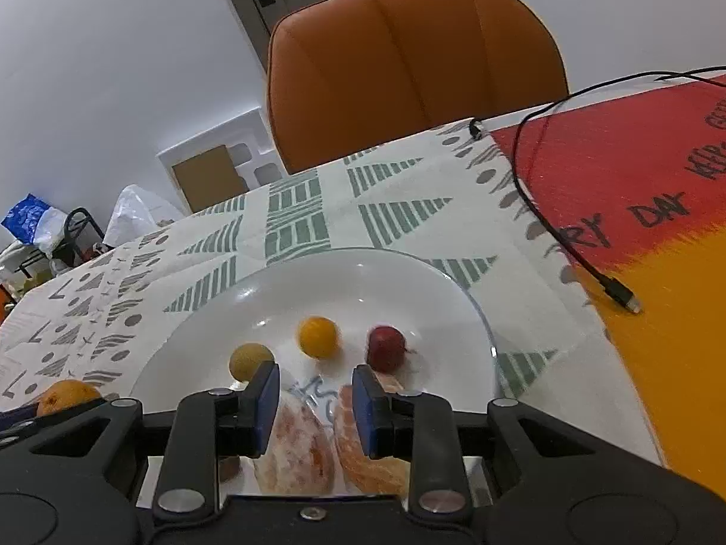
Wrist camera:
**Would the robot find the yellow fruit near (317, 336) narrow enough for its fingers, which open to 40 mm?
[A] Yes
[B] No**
A

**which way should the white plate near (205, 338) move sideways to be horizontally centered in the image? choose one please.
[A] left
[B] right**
B

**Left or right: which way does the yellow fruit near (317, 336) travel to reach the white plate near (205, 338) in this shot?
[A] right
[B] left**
B

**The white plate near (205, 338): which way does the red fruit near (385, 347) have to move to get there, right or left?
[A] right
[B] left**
B

